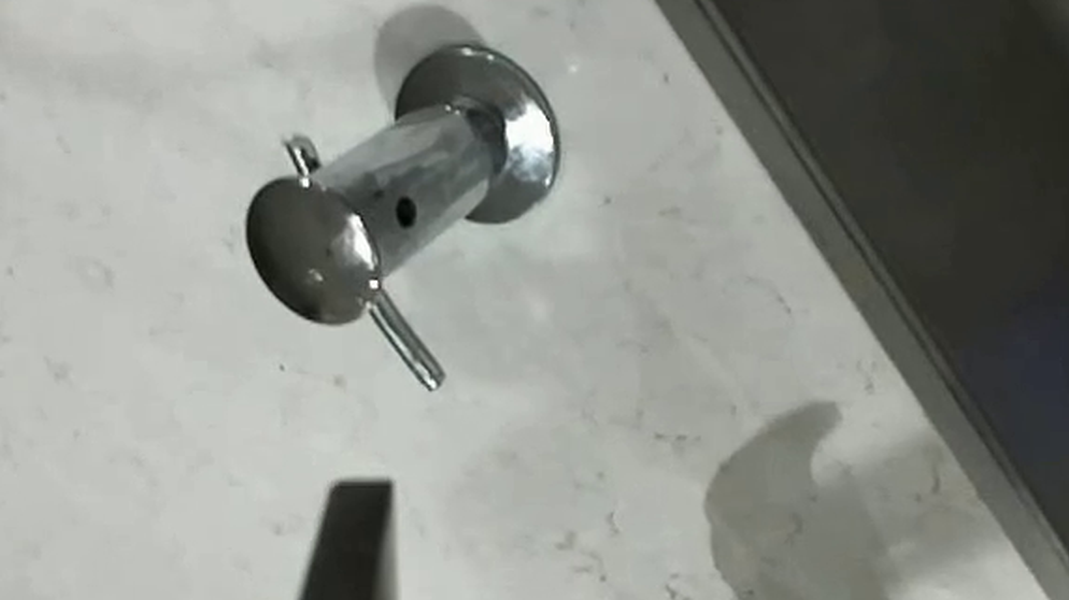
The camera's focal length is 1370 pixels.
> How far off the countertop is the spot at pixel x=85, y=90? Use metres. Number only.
0.000
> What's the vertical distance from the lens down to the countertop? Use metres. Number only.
0.309
